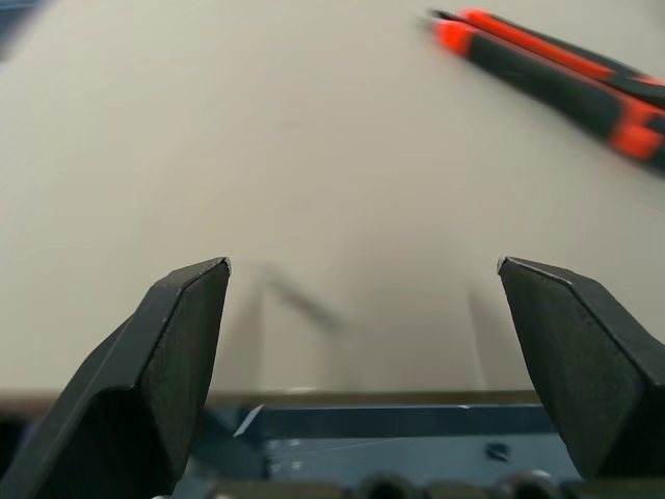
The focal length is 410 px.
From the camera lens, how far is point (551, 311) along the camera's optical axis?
79 mm

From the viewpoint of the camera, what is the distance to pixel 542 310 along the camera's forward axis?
0.269 ft

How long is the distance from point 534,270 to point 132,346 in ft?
0.259

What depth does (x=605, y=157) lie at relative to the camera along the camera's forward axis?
169 millimetres

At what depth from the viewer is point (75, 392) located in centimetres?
5.8

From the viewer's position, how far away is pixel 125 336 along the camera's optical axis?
0.064 m

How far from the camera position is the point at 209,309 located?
0.282 feet

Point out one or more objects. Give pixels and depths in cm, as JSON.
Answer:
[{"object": "knife", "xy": [561, 78], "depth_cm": 17.7}]

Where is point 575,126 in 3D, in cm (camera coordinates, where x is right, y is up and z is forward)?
(10.9, 5.7, 18.0)

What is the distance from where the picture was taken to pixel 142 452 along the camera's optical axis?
0.205ft

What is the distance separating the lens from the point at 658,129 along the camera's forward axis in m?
0.155

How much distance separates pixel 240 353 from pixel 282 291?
0.024 m

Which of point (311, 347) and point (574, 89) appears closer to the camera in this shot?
point (311, 347)

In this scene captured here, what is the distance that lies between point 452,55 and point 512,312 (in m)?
0.168

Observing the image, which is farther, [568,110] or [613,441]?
[568,110]

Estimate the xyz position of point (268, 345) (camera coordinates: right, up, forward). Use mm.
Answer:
(-19, -28, 126)

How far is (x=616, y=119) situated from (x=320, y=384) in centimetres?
15.7

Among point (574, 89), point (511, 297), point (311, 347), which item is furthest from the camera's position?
point (574, 89)
